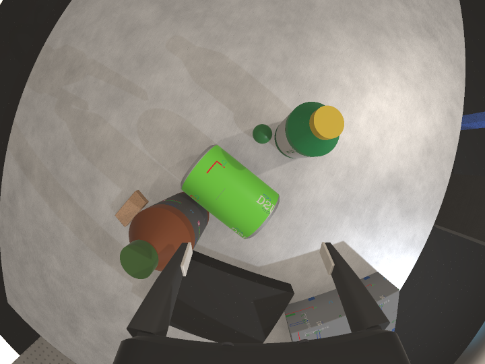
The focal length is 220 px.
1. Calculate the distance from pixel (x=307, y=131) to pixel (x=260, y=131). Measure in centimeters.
9.7 cm
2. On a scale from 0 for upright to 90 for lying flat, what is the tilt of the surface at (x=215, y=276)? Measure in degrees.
90°
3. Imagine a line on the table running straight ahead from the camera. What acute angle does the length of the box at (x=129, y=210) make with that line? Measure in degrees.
48°
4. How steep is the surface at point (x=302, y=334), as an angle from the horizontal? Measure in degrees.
1°
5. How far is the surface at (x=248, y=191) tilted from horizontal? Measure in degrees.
30°
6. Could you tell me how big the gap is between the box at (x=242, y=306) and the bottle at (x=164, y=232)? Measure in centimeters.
1.6 cm
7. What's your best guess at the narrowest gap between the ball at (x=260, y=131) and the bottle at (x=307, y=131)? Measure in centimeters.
0.5 cm
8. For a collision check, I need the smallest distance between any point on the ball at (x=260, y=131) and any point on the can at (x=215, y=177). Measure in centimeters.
4.0 cm
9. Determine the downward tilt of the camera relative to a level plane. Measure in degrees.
85°
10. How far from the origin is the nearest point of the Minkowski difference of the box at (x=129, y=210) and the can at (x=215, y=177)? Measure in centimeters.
7.4 cm
